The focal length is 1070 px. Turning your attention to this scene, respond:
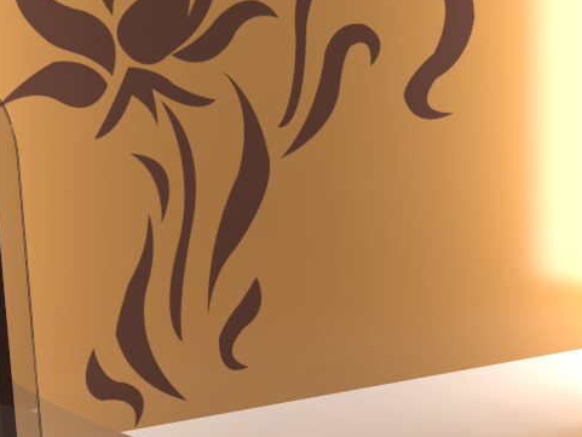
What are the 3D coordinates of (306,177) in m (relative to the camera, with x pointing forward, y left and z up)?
(3.71, -0.05, 0.14)

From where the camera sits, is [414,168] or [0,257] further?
[414,168]

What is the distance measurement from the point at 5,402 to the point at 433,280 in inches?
127

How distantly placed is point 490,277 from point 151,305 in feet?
4.20

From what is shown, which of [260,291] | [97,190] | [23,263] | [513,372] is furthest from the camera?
[513,372]

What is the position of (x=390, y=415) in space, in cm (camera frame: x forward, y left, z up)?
(374, -34, -67)

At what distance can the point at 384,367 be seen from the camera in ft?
13.1

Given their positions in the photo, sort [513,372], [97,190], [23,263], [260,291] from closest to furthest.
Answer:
[23,263] < [97,190] < [260,291] < [513,372]

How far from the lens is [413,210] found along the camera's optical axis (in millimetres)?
3875

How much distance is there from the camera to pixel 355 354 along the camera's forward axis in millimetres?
3932

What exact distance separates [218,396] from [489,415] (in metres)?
0.93

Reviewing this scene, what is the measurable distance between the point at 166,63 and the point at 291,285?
0.90m

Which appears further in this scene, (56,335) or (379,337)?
(379,337)

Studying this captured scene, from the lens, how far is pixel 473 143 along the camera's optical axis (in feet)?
12.8

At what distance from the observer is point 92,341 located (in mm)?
3604

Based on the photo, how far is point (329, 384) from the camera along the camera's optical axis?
393 centimetres

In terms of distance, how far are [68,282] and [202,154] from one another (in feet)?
1.98

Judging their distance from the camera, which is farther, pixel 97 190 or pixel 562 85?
pixel 562 85

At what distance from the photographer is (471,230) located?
3971mm

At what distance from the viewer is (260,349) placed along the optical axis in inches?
150

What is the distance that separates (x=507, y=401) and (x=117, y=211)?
1509 mm

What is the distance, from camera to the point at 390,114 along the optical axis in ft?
12.3

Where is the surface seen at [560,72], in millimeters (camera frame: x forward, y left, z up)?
(3943, -1003, 543)
